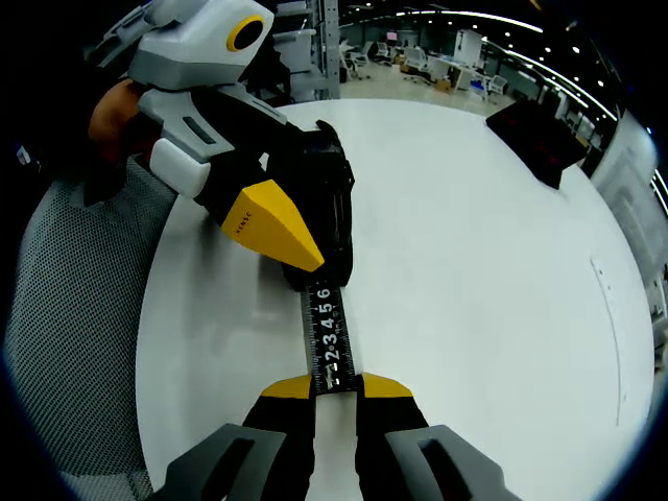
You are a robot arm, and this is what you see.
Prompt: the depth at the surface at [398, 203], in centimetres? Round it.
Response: 20

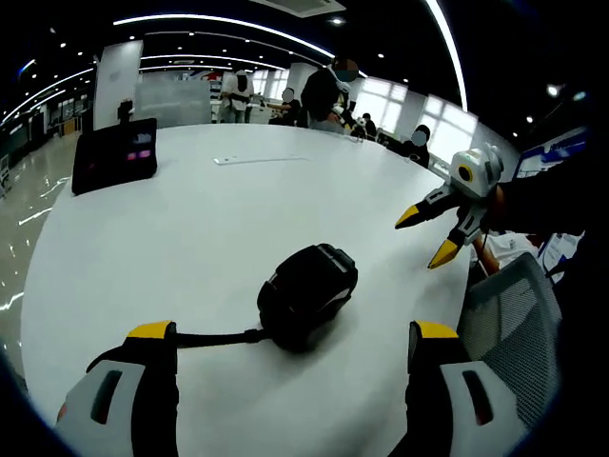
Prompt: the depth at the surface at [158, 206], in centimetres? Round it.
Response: 28

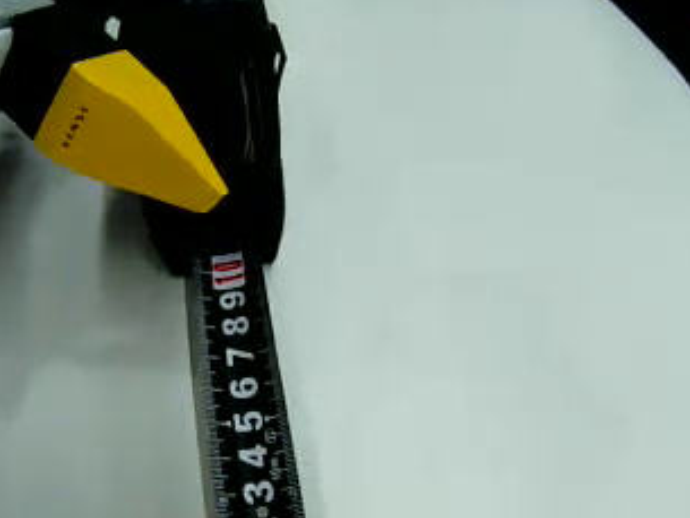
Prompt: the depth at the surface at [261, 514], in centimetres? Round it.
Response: 10

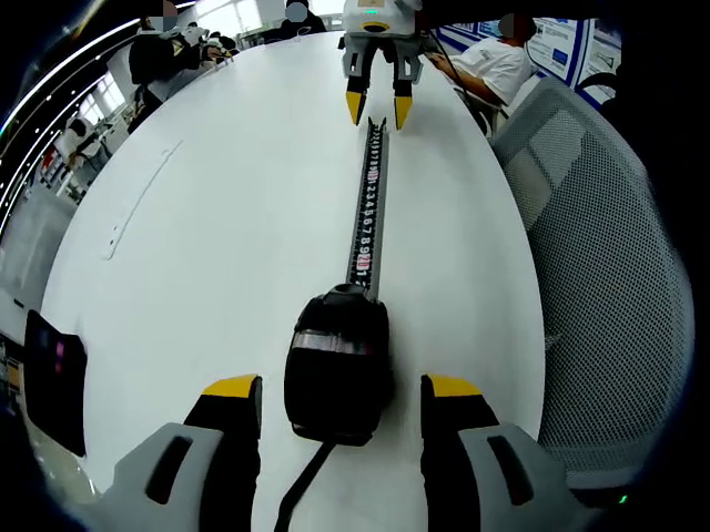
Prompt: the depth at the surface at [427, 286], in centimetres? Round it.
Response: 19

